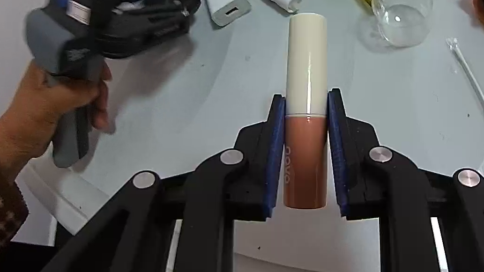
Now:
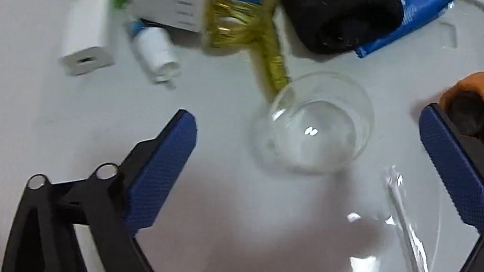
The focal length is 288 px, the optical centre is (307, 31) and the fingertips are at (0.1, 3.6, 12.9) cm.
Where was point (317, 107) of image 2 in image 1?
[397, 8]
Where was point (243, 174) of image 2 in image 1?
[358, 55]
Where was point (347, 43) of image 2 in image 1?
out of view
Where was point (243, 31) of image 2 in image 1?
out of view
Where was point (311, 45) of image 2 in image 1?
out of view
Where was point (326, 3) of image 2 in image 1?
out of view
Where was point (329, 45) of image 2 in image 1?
out of view
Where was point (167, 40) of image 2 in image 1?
out of view
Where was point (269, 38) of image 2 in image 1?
out of view
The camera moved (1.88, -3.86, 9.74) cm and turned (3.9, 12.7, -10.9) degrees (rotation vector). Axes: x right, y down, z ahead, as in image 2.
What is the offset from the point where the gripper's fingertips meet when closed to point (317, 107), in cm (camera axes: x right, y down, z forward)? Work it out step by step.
In image 1: (397, 8)
Lens distortion: small
Corrected for the turn = (397, 8) rotated by (-3.9, -12.7, 10.9) degrees = (331, 39)
Disparity in y = 39 − 107 = -68 px
Pixels from centre = 39 − 31 = 8 px
Depth = (focal length × move down − pixels from centre × move ahead) / disparity = (288 × (-3.86) − 8 × 9.74) / (-68) = (-1111.68 − 77.92) / (-68) = -1189.6 / (-68) = 17.5 cm
Right of the camera ≈ 0.6 cm
Down from the camera ≈ 4.8 cm
Offset = (right, down, depth) − fingertips = (0.6, 4.8, 17.5) − (0.1, 3.6, 12.9) = (0.5, 1.2, 4.6) cm
Is that point where the fingertips would close? no
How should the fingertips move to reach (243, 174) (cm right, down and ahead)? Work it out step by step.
In image 1: (358, 55)
Lens distortion: too large to triangulate
Depth ≈ 13.8 cm
Right of the camera ≈ -3.4 cm
Down from the camera ≈ 7.7 cm
Offset = (right, down, depth) − fingertips = (-3.4, 7.7, 13.8) − (0.1, 3.6, 12.9) = (-3.5, 4.1, 0.9) cm
Is that point where the fingertips would close? no
